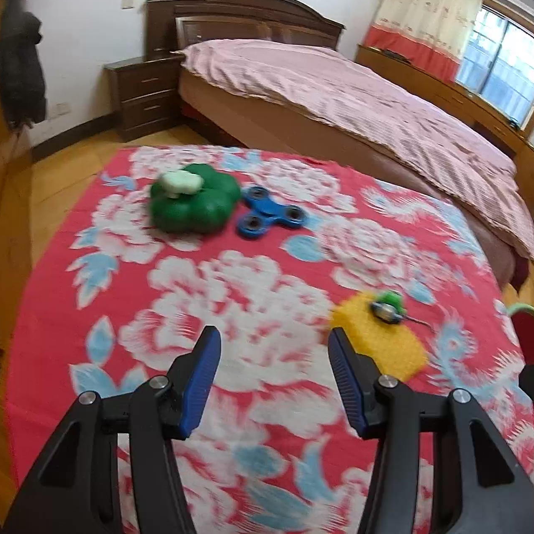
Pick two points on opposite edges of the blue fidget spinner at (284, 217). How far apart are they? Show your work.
True size ≈ 5.6 cm
Opposite edges: (250, 211), (306, 221)
Size in the image = √((306 − 250)² + (221 − 211)²) = 57 px
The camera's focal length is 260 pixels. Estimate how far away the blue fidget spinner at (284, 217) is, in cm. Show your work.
Distance = focal length × true size ÷ size in the image = 260 × 5.6 ÷ 57 = 25.5 cm
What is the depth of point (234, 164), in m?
0.309
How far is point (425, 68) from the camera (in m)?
1.966
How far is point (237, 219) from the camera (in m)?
0.249
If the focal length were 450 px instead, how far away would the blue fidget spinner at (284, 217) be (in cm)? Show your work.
Distance = focal length × true size ÷ size in the image = 450 × 5.6 ÷ 57 = 44.2 cm
